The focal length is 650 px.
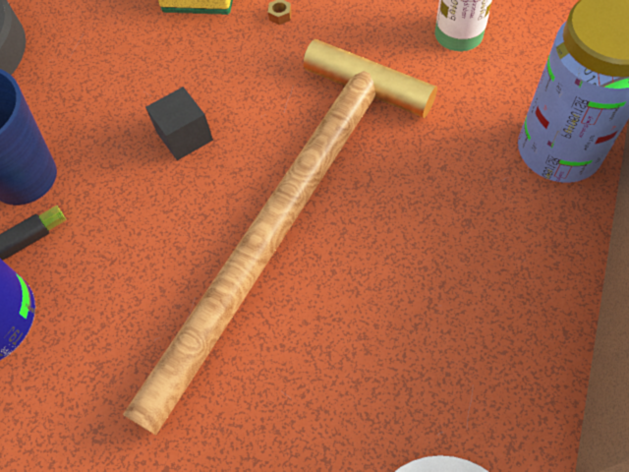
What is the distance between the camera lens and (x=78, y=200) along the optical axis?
513mm

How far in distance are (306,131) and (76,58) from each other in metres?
0.221

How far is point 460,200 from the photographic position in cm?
49.4

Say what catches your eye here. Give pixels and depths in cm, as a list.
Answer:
- jar [592,86]: 39.7 cm
- nut [279,16]: 57.8 cm
- plug [25,233]: 48.6 cm

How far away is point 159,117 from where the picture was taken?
0.503 m

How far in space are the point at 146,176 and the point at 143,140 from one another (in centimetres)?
3.6

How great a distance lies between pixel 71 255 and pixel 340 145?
21.9cm

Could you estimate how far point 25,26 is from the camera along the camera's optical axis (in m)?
0.603

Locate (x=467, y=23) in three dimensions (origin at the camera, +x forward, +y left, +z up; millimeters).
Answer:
(532, -125, 175)

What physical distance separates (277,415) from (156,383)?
0.263 feet

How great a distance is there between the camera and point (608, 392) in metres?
0.377

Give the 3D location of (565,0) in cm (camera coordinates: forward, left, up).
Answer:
(58.3, -22.7, 21.2)

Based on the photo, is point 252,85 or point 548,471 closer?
point 548,471

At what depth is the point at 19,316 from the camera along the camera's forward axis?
0.445m

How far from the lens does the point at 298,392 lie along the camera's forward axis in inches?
17.09

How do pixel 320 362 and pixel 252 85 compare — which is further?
pixel 252 85

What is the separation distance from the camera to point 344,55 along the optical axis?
1.745 ft
